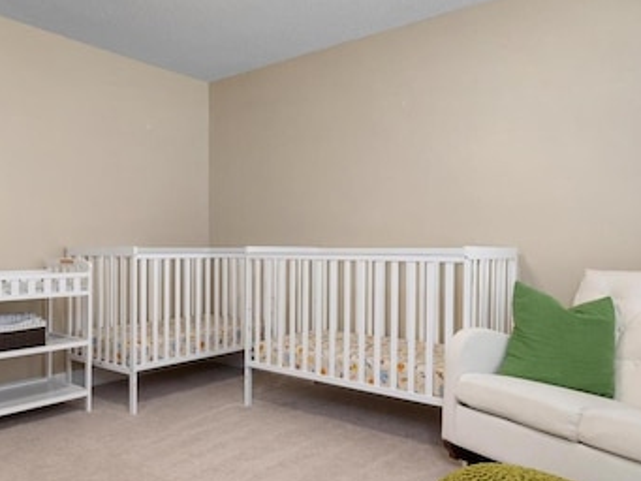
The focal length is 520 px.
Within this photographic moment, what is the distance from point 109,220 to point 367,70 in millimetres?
2087

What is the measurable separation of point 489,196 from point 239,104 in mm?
2128

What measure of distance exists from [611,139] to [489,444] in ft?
5.36

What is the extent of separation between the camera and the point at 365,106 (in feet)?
12.0

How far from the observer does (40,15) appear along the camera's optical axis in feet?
9.80

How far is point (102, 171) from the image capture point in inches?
141

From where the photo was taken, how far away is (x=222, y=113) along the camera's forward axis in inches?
172

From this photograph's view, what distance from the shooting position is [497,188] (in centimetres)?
318

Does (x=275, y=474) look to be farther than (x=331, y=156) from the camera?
No

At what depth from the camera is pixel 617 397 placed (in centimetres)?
234

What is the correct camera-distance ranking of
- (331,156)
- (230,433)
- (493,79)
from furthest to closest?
(331,156), (493,79), (230,433)

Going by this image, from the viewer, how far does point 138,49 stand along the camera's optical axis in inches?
142

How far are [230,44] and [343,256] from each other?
5.75 ft

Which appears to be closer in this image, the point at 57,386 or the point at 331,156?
the point at 57,386

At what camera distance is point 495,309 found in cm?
288

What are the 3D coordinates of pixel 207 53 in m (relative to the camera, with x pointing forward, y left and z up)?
(3.74, 0.84, 1.36)

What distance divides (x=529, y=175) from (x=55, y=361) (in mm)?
3109

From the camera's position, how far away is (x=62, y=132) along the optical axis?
3.33 meters

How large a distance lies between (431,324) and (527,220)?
0.91 metres

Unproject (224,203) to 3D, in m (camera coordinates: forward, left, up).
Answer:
(4.38, 0.84, 0.31)

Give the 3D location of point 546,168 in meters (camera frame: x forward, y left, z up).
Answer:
(3.05, -1.17, 0.38)

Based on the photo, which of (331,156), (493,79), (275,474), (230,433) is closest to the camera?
(275,474)

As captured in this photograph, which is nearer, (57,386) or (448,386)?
(448,386)
